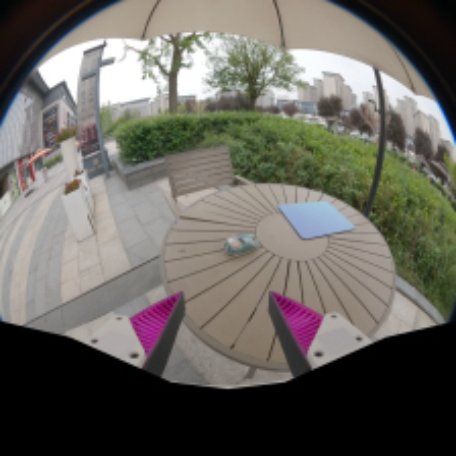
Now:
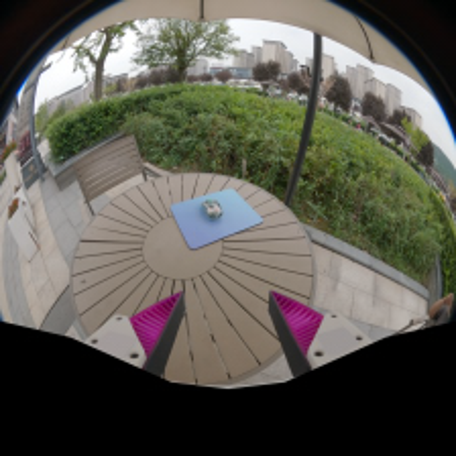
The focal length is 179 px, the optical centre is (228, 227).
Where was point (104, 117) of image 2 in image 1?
[182, 131]
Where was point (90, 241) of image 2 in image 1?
[193, 219]
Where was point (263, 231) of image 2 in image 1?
[356, 235]
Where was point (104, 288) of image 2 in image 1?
[211, 258]
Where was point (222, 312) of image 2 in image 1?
[333, 291]
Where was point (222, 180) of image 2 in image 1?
[317, 194]
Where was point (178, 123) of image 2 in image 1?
[257, 148]
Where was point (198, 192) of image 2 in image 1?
[299, 199]
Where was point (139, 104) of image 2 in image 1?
[216, 126]
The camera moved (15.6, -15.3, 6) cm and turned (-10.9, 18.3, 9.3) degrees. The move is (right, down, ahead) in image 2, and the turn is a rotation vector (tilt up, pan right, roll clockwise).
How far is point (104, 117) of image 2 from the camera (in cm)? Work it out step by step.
Same point in image 1: (182, 131)
Lens distortion: too large to triangulate
Depth ≈ 220.6 cm
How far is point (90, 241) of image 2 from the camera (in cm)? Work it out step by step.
Same point in image 1: (193, 219)
Lens distortion: too large to triangulate
Depth ≈ 47.7 cm
